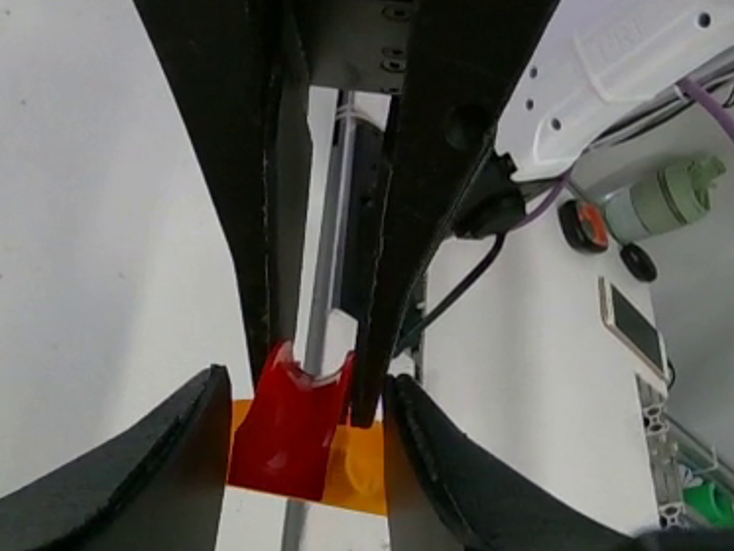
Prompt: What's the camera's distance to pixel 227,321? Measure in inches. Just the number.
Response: 18.0

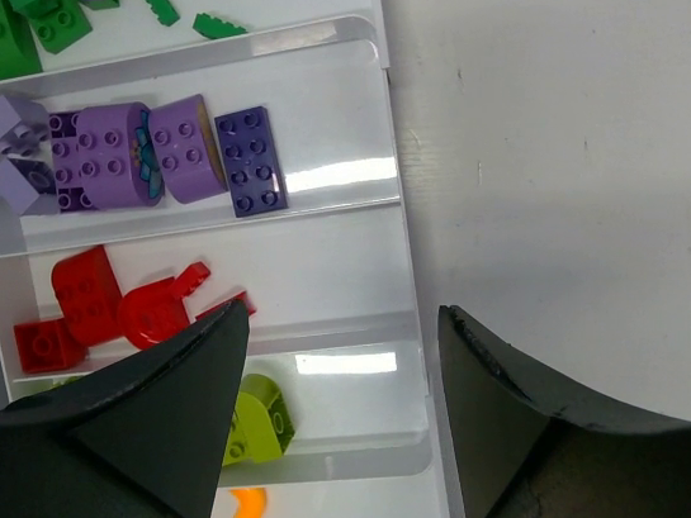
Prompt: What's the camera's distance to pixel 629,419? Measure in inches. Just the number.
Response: 2.6

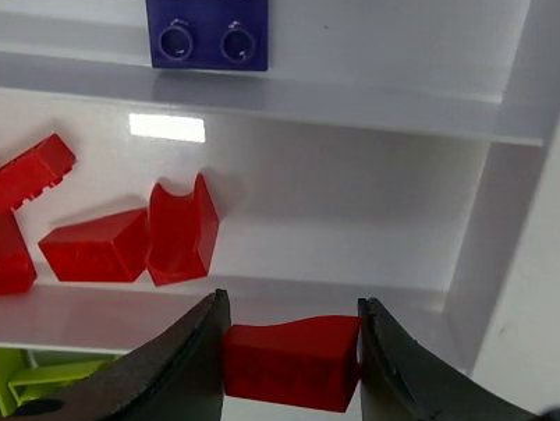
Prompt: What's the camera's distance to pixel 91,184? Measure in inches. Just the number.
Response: 7.1

